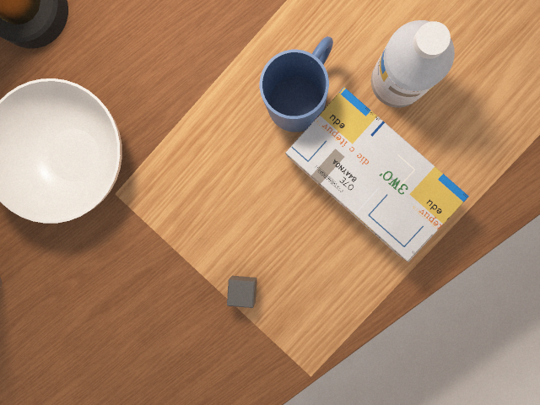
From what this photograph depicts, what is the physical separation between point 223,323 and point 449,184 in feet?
1.058

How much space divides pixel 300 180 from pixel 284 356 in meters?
0.223

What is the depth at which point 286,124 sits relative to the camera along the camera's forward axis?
563 mm

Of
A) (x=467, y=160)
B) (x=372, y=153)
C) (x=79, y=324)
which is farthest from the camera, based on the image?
(x=79, y=324)

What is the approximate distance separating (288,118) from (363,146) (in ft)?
0.320

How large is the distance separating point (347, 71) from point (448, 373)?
1.916 feet

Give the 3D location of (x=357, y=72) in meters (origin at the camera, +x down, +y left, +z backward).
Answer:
(-0.161, -0.108, -0.616)

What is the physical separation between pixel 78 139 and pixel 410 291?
0.463 meters

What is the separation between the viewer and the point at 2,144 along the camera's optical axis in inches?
24.00

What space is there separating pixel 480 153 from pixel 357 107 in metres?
0.174

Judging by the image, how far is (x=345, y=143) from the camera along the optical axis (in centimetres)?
55.6

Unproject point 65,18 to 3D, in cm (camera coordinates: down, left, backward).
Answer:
(-23.3, 26.0, -63.4)

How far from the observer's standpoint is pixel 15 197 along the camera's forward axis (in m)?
0.604

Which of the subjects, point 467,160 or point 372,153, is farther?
point 467,160

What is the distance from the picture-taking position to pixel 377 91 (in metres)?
0.594

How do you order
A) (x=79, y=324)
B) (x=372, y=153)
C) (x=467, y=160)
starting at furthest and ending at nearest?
(x=79, y=324), (x=467, y=160), (x=372, y=153)

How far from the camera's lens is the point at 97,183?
63.3 centimetres

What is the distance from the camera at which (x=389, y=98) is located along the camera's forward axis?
57.8cm

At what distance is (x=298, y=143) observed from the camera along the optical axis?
1.837 ft

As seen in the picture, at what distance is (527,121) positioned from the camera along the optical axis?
1.979ft

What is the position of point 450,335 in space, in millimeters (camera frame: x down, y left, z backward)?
(271, -368, -1016)
